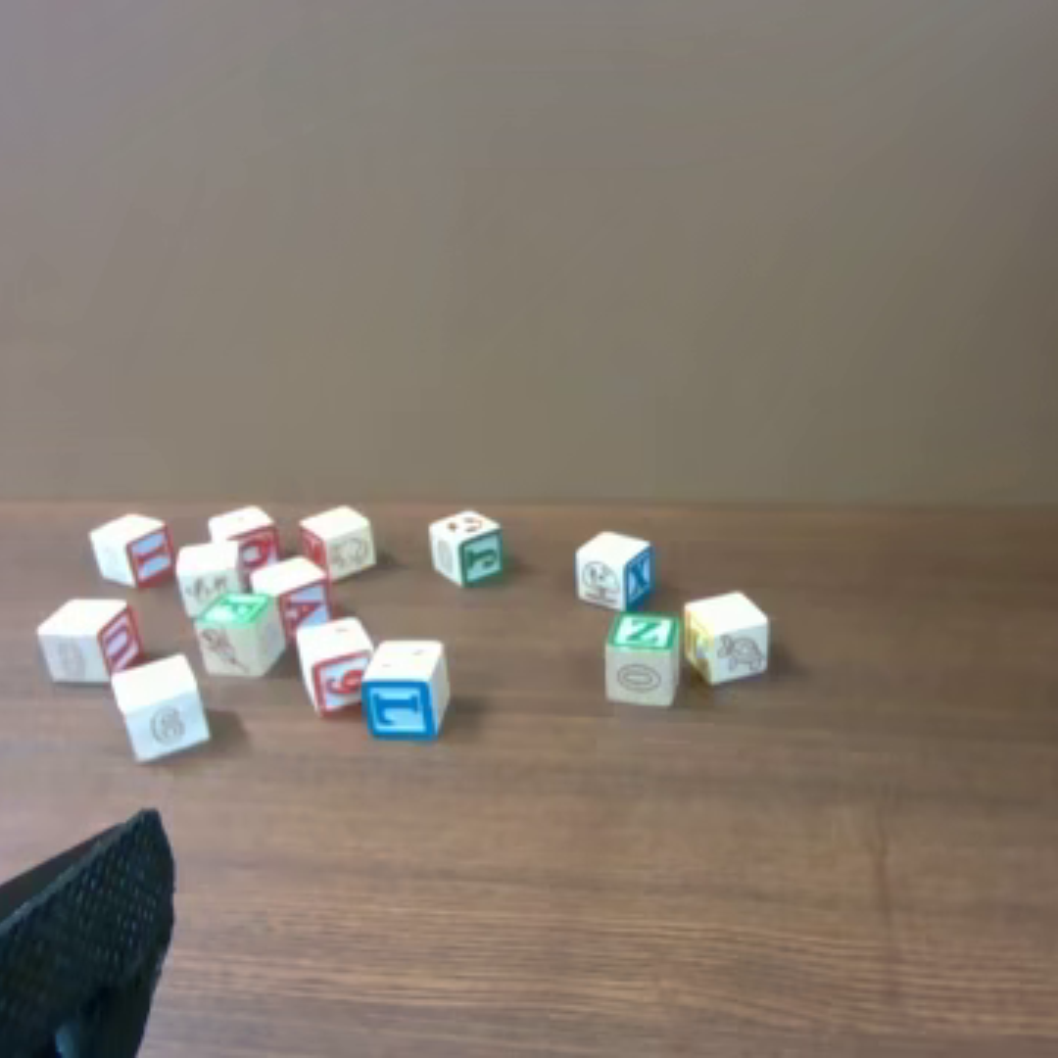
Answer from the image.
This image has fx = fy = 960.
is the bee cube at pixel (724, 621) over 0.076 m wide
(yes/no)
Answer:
no
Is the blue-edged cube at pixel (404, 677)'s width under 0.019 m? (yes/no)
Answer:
no
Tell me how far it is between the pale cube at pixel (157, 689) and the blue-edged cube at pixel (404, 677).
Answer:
around 0.104 m
